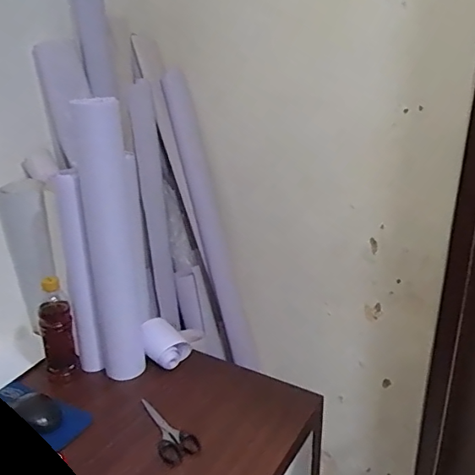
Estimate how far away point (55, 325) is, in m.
0.84
